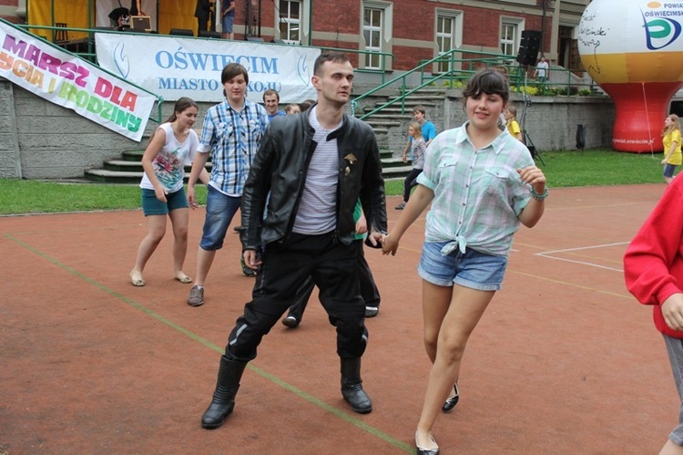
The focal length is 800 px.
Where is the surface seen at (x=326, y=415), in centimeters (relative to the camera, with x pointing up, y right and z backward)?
(-108, -9, -460)

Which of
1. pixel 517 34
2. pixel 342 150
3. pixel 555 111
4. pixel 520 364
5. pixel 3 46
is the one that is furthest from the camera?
pixel 517 34

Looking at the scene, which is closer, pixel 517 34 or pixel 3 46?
pixel 3 46

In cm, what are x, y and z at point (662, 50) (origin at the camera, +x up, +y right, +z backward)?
(562, 1021, -2545)

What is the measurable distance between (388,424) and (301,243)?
1128mm

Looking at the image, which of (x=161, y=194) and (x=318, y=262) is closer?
(x=318, y=262)

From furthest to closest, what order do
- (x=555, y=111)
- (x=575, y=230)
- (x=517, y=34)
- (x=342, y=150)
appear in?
(x=517, y=34) → (x=555, y=111) → (x=575, y=230) → (x=342, y=150)

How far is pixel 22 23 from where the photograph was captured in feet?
72.2

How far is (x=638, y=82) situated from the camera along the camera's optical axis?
2670 cm

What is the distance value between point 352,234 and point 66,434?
1868 millimetres

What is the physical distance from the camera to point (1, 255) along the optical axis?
9008 mm

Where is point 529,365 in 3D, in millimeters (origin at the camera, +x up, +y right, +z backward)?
(-962, 1316, -5598)

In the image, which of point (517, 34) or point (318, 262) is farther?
point (517, 34)

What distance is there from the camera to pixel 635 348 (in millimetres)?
6039

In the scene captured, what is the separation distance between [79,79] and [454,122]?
10.9 metres

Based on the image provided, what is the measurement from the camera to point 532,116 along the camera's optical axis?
87.1 feet

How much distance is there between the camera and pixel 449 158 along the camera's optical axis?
417cm

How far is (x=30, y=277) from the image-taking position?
26.1 feet

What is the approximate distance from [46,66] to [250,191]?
13.5 m

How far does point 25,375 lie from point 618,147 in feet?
86.4

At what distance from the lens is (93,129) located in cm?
1716

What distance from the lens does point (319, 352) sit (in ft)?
19.0

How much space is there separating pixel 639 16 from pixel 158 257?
21.2m
